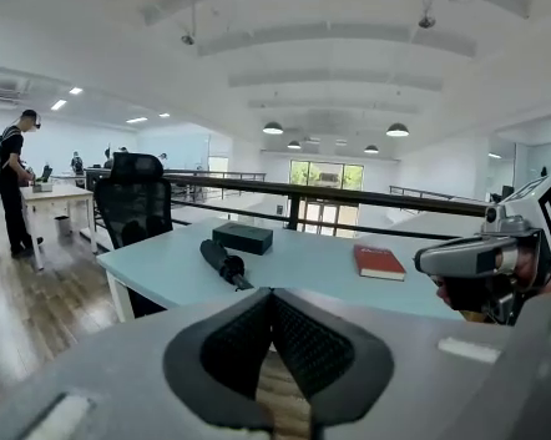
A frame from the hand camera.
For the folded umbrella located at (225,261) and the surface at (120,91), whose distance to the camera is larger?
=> The surface at (120,91)
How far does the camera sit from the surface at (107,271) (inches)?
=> About 20.9 in
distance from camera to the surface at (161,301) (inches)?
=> About 17.8 in
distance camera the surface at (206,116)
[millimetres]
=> About 3911 mm
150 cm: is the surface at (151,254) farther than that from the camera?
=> No
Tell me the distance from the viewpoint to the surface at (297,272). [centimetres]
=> About 66.6 cm
